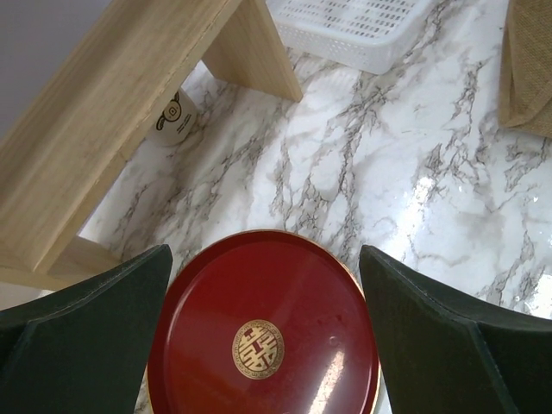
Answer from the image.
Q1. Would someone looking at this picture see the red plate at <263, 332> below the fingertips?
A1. yes

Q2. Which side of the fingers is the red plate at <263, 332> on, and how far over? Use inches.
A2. left by 0.5 inches

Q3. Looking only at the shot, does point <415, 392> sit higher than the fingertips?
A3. no

